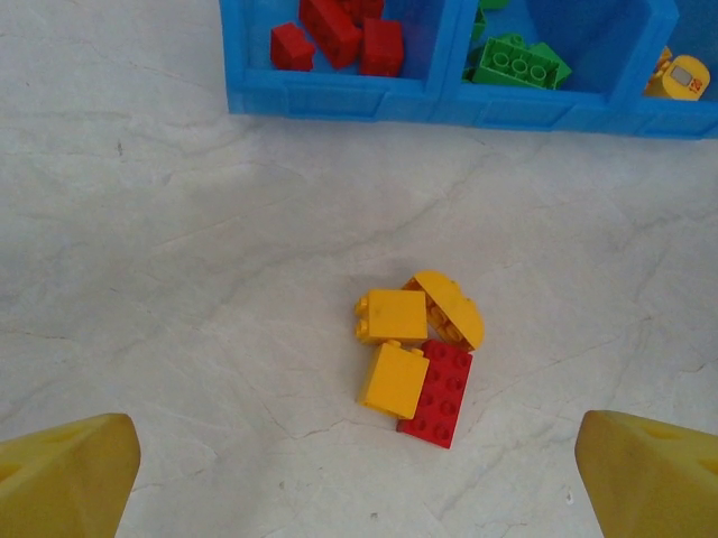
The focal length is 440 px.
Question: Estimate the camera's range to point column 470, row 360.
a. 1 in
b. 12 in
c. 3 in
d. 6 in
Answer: b

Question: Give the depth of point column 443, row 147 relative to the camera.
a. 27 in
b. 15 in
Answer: b

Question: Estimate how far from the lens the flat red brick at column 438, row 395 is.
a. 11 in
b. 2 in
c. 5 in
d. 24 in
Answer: a

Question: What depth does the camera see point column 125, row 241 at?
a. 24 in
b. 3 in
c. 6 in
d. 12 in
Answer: d

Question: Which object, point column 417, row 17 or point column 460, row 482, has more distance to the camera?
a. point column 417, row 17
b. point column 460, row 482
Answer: a

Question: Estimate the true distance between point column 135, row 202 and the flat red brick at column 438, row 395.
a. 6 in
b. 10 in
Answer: b

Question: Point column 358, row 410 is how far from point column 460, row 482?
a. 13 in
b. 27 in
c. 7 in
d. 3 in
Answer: d

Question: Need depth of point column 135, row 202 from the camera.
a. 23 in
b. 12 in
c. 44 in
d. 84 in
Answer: b

